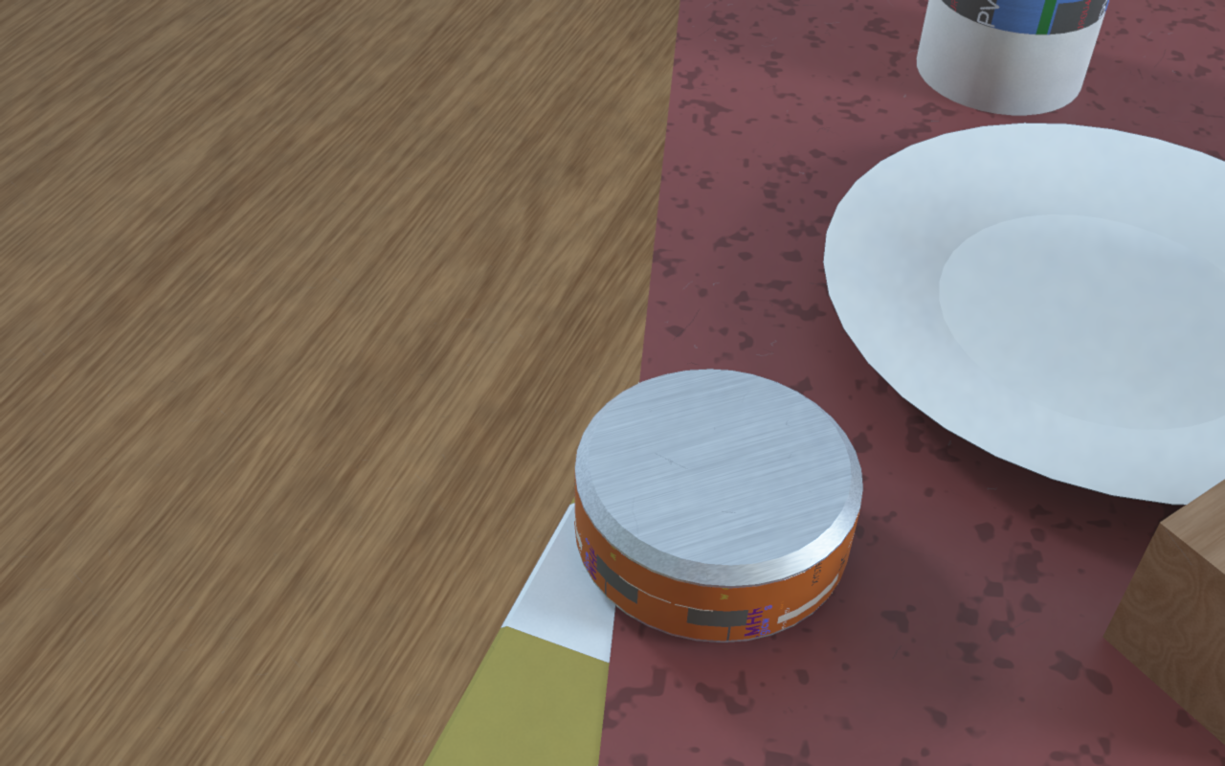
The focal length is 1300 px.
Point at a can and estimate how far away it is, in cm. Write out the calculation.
Location: (715, 505)
Opposite edges: (574, 506), (859, 506)
Apparent size = 859 - 574 = 285 px
True size ~ 8.2 cm
Distance from the camera = focal length * true size / apparent size = 1300 * 8.2 / 285 = 37.4 cm
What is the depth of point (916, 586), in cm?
39.5
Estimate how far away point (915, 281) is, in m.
0.485
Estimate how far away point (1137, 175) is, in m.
0.530
